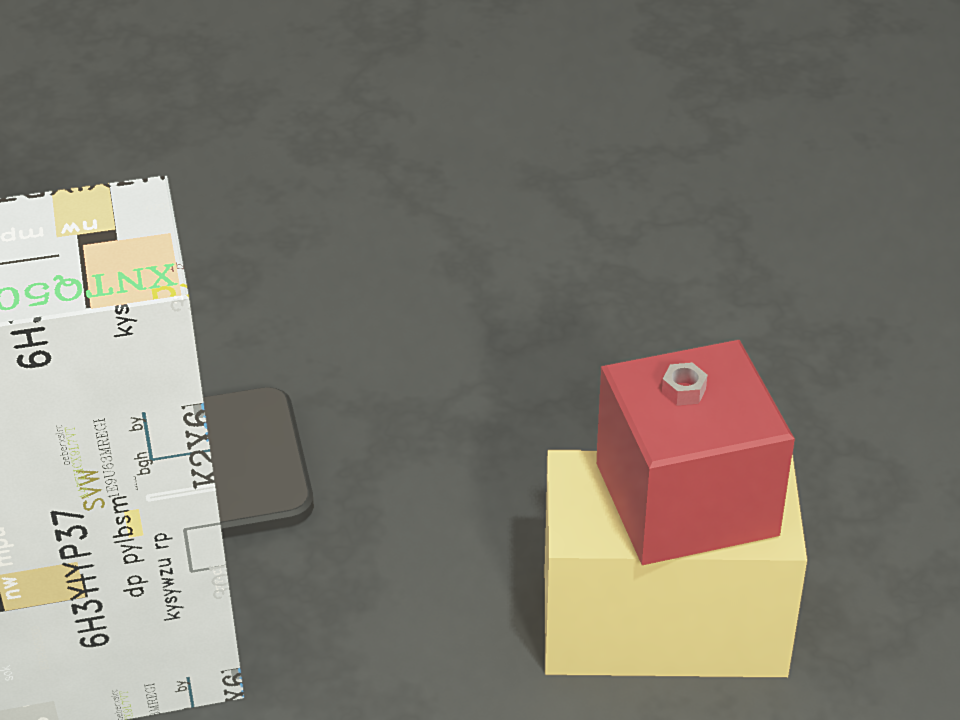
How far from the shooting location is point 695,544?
655 millimetres

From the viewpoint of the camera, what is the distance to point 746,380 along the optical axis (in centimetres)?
65.1

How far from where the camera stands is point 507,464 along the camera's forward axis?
0.78 meters

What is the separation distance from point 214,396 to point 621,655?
0.21 m

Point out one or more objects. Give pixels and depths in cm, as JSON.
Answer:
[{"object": "block", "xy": [693, 454], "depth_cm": 62.7}]

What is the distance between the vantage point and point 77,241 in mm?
585

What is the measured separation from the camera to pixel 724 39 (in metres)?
1.00

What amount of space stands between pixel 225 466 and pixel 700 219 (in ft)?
0.84

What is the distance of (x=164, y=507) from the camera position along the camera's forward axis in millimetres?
622

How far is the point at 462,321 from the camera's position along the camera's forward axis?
0.84m

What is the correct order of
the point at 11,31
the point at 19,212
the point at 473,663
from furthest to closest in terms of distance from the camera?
the point at 11,31
the point at 473,663
the point at 19,212

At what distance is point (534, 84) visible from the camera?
3.183 ft

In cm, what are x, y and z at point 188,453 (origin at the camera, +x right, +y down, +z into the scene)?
(-9.0, 2.9, 60.9)

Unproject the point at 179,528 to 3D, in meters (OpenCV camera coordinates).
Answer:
(-0.096, 0.054, 0.630)

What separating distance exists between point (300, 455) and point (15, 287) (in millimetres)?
220

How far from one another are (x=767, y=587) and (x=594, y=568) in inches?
2.35

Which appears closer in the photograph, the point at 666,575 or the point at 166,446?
the point at 166,446
